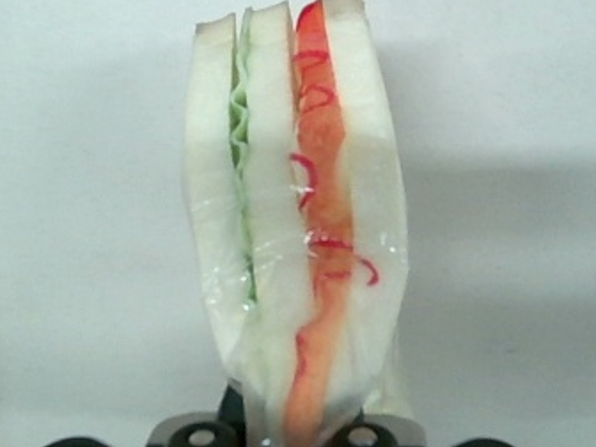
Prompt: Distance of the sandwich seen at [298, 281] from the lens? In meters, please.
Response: 0.135 meters.

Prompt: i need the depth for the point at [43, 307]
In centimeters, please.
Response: I'd estimate 29.7 centimeters.

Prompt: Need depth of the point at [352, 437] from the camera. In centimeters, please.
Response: It's 12.1 centimeters away.

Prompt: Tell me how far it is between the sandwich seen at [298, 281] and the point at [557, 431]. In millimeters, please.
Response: Approximately 208 millimeters.

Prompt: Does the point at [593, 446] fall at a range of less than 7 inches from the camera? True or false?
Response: False.

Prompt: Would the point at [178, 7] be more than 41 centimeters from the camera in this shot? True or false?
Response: False.

